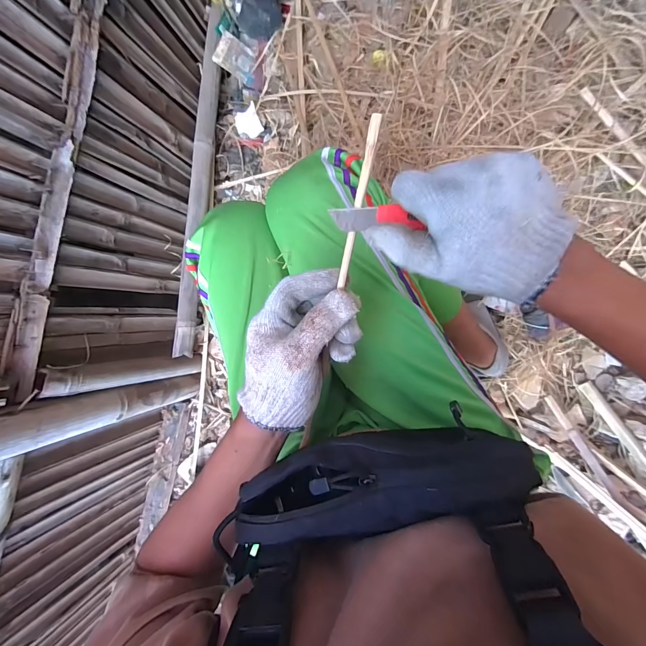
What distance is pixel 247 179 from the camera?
874mm

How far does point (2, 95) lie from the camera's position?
473 mm

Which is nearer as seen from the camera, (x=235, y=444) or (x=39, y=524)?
(x=235, y=444)

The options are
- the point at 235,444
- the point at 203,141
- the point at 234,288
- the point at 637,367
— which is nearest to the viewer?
the point at 637,367

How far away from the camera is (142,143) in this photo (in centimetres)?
68.7

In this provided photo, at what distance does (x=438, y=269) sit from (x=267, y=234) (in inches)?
10.59

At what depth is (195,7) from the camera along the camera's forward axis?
78.6cm

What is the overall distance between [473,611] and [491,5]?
3.271 ft

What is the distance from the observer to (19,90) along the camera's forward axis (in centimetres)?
48.9

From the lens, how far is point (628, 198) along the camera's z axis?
66.7 centimetres

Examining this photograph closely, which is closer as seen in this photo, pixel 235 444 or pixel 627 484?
pixel 235 444

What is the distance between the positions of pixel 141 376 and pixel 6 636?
0.515m

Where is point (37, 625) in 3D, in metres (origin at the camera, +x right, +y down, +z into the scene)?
(-0.581, 0.615, 0.701)

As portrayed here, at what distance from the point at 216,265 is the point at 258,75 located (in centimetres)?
65.0

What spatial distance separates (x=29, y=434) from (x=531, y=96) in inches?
42.38

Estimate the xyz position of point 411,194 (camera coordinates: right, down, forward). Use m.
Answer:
(0.067, -0.096, 0.258)

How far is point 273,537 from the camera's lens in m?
0.256

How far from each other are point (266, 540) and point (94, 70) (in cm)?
73.1

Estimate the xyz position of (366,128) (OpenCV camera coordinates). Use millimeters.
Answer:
(96, -435, 770)

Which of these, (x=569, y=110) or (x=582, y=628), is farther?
(x=569, y=110)

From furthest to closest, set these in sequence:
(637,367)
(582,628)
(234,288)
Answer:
(234,288) → (637,367) → (582,628)

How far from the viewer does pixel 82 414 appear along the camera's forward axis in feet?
2.003

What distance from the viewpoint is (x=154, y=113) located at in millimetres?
712
